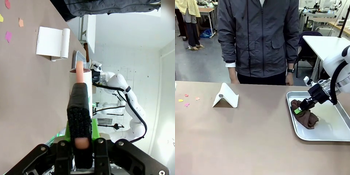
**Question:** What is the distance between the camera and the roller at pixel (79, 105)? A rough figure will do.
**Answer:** 0.1 meters.

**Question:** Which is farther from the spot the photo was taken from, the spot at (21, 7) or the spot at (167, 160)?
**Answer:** The spot at (167, 160).

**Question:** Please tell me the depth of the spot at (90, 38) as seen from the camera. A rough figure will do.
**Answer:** 1.5 meters.

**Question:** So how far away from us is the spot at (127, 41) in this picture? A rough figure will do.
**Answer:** 3.5 meters.

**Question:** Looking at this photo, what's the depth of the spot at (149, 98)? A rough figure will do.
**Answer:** 3.6 meters.

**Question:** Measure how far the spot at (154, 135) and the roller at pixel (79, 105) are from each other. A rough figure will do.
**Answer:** 4.2 meters.

